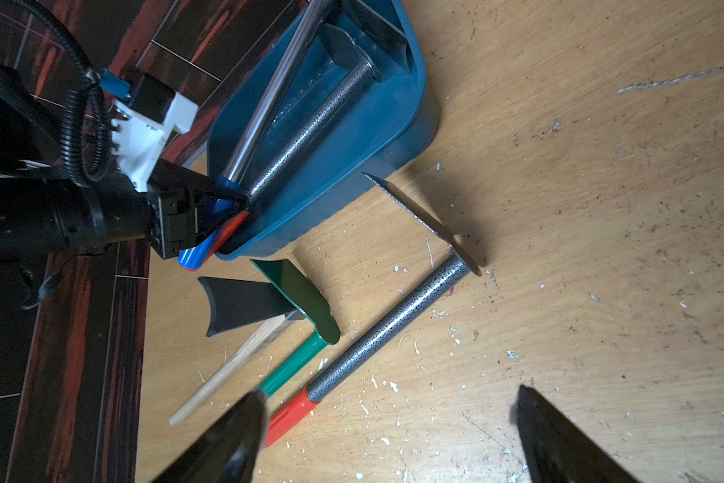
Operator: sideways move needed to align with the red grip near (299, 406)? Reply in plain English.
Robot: Laterally, the red grip near (299, 406) lies away from the gripper tips by 9.7cm left.
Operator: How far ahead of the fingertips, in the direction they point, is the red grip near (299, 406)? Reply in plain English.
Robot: The remaining forward travel before the fingers are even with the red grip near (299, 406) is 14.5cm.
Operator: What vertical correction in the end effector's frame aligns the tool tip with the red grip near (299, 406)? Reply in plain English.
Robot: In the gripper's frame, the vertical correction needed to align with the red grip near (299, 406) is 20.7cm down.
